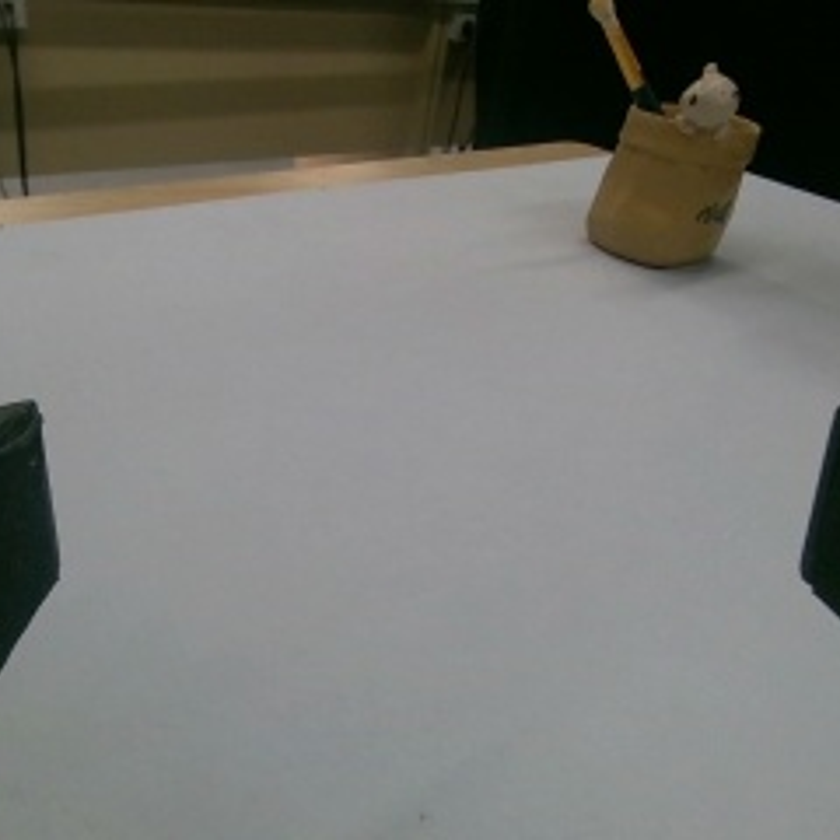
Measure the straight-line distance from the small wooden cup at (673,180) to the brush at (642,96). 4.9cm
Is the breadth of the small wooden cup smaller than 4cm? nope
